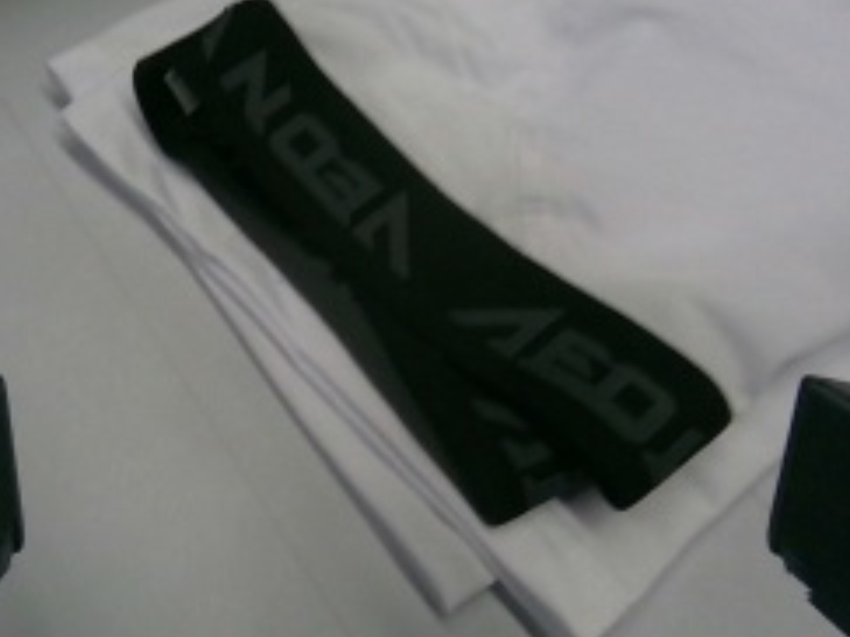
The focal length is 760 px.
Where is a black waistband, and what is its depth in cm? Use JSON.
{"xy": [547, 397], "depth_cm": 15.9}
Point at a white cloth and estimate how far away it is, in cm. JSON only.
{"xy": [725, 117], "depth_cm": 20.6}
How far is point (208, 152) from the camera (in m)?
0.205
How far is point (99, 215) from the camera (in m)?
0.211
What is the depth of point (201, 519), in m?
0.171
